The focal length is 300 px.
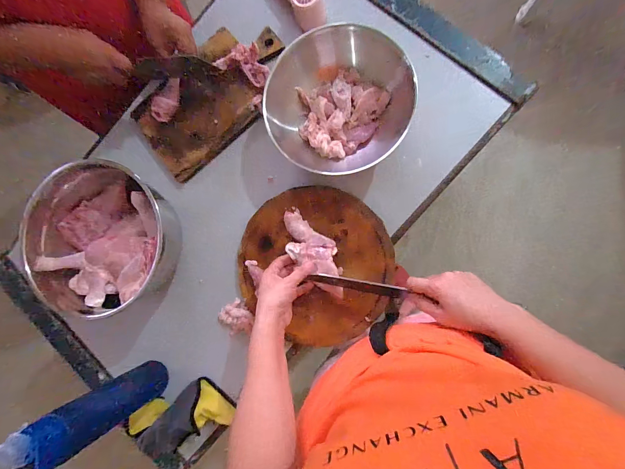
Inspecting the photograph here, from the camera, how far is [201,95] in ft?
1.93

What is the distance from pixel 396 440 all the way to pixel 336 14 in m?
0.66

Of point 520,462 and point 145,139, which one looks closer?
point 520,462

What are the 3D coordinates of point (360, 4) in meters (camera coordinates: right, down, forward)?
(0.090, -0.427, 0.566)

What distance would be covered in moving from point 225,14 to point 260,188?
36.1cm

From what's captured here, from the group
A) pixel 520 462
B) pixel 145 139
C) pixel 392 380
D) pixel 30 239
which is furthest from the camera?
pixel 145 139

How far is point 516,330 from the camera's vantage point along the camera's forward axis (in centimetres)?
35.4

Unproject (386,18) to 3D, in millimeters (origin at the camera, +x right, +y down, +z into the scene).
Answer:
(138, -399, 562)

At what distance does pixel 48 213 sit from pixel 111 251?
13.4cm

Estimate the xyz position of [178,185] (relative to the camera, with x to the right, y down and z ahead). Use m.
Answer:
(-0.271, -0.099, 0.617)

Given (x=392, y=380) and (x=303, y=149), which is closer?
(x=392, y=380)

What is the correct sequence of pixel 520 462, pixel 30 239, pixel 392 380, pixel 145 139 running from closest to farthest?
pixel 520 462, pixel 392 380, pixel 30 239, pixel 145 139

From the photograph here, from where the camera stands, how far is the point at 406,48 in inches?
21.81

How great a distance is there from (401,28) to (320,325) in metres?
0.56

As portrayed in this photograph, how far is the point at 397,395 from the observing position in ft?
0.88

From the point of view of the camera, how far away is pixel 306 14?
0.55 meters

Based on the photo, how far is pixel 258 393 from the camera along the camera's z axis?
1.287 feet

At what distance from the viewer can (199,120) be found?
59.7 centimetres

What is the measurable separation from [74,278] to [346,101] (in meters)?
0.56

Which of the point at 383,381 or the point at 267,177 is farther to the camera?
the point at 267,177

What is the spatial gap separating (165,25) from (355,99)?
36.8 cm

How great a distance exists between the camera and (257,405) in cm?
38.4

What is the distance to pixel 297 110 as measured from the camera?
578 millimetres
